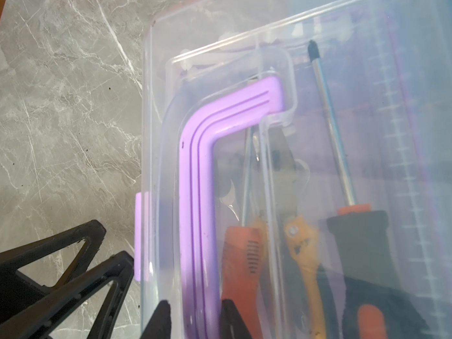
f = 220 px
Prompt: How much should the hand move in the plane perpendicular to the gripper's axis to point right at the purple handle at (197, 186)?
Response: 0.3cm right / 3.8cm up.

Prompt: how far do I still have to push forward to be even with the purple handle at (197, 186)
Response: About 3.6cm.

